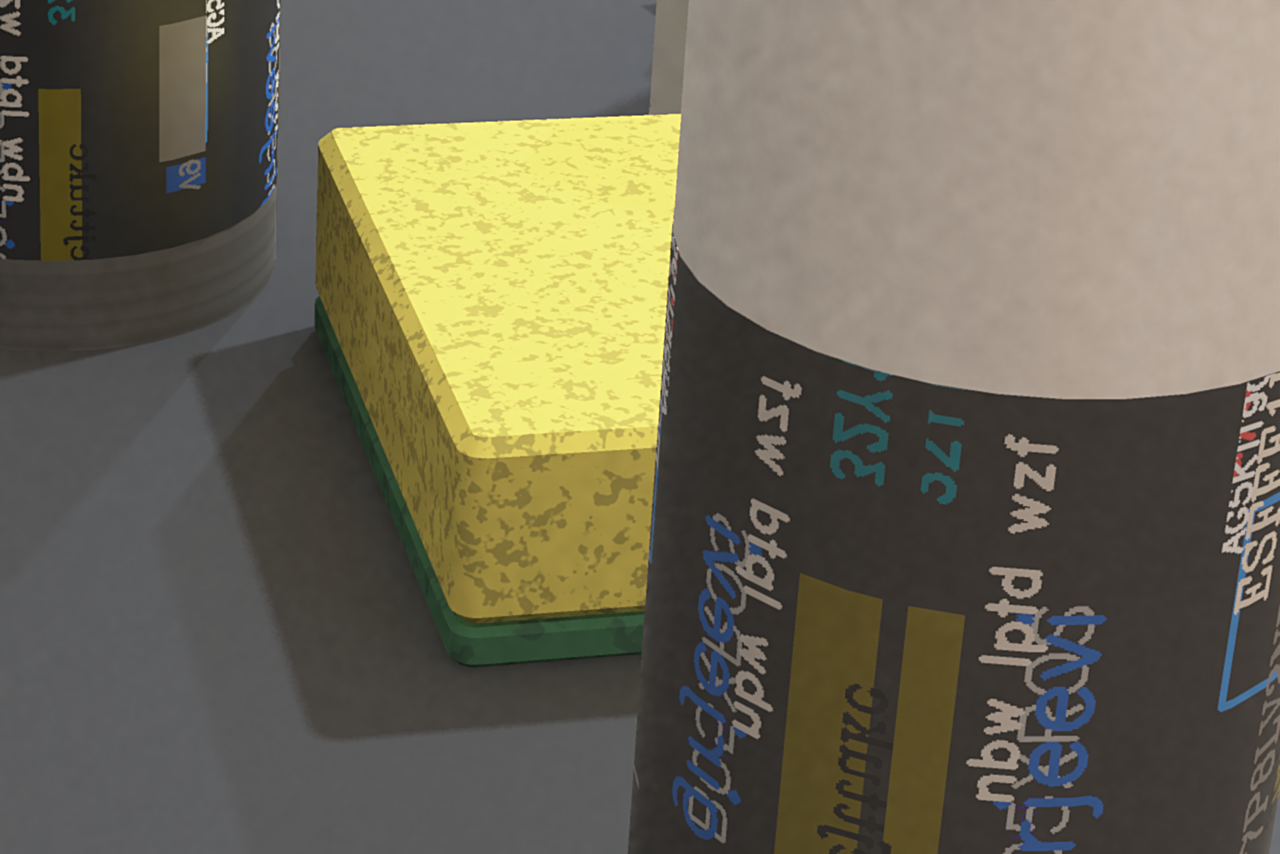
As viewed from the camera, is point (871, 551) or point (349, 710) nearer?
point (871, 551)

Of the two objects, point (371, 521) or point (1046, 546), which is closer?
point (1046, 546)

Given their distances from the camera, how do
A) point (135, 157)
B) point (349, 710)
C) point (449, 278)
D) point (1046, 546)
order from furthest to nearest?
point (135, 157)
point (449, 278)
point (349, 710)
point (1046, 546)

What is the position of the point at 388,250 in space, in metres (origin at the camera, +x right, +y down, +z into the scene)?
(-0.035, -0.025, 0.506)

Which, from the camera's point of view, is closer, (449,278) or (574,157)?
(449,278)

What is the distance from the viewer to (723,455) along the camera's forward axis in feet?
1.01

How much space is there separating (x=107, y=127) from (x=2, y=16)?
23 millimetres

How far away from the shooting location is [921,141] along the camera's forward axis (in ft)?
0.93

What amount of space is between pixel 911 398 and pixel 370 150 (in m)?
0.26

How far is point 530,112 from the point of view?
0.64 metres

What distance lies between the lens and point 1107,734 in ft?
1.00

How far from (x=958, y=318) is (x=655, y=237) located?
9.06 inches

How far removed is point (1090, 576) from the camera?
11.71 inches

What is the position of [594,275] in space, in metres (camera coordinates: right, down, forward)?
(-0.006, -0.021, 0.503)

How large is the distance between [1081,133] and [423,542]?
0.22 meters

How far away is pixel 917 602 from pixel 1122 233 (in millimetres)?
37

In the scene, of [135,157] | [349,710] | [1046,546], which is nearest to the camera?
[1046,546]

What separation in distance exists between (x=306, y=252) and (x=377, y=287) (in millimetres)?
83

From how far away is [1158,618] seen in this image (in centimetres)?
30.1

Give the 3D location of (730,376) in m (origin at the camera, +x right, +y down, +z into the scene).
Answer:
(0.008, -0.004, 0.303)

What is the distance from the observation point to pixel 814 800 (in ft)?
1.02

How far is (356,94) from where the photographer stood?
64.6 cm

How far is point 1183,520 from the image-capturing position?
298 mm
